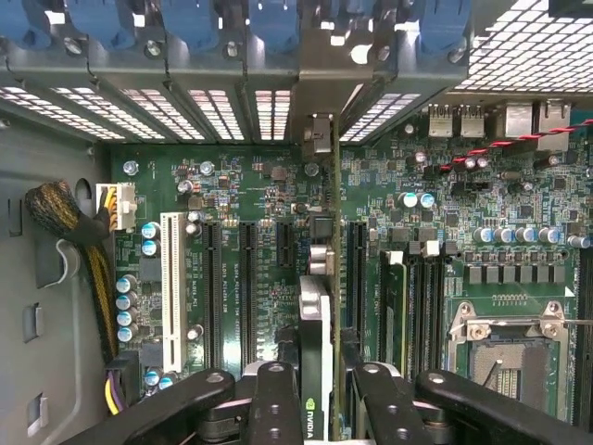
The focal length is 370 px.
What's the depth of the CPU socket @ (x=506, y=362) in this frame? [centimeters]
21.8 cm
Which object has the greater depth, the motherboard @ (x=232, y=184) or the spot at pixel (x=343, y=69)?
the motherboard @ (x=232, y=184)
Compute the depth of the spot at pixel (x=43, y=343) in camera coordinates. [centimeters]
15.2 cm
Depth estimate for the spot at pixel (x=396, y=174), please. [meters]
0.210 m
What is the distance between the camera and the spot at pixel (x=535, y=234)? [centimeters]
21.5 cm
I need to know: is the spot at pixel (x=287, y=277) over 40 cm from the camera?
nope
